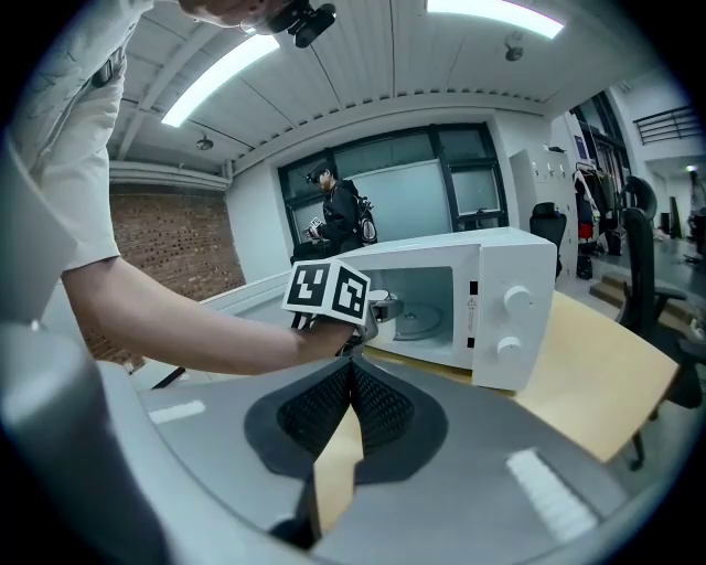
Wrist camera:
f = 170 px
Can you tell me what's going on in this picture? A person's arm reaches toward an open white microwave on a wooden table, using a device topped with a black-and-white marker cube, while someone in dark clothes stands in the background.
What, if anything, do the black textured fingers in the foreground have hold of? Nothing that can be seen
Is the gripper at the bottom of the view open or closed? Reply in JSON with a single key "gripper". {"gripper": "closed"}
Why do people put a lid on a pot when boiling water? A lid traps heat and steam, so the water boils faster.
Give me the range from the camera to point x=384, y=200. 7.8 ft.
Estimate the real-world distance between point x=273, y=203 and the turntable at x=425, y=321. 9.5 ft.
